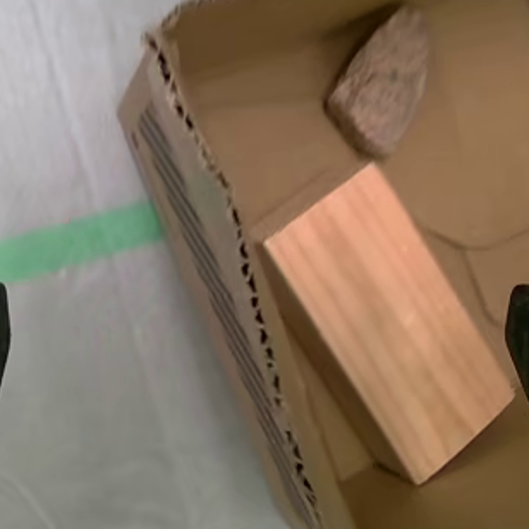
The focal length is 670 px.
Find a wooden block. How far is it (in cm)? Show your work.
Location: (370, 303)
Edge pixels: (309, 208), (463, 448)
Size in pixels = √((463 − 309)² + (448 − 208)²) = 285 px
Real size ≈ 11.9 cm
Distance from the camera = focal length × real size ÷ size in pixels = 670 × 11.9 ÷ 285 = 28.0 cm
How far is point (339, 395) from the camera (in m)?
0.287
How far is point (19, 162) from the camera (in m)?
0.287
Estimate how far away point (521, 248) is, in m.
0.332
